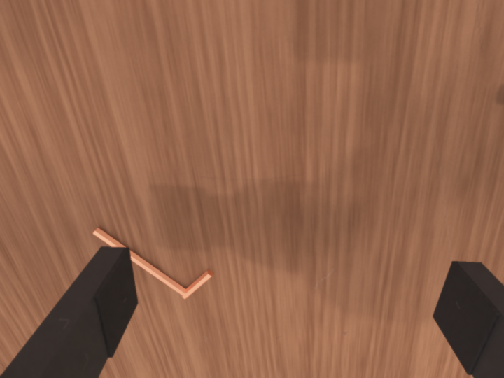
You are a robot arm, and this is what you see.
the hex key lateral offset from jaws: left by 2.3 in
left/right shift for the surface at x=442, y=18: right by 1.9 in
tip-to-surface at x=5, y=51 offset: left by 3.9 in / up by 2.5 in / forward by 1.7 in
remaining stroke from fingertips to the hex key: 1.6 in
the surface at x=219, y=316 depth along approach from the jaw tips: 1.7 in
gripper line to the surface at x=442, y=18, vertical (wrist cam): up by 2.9 in
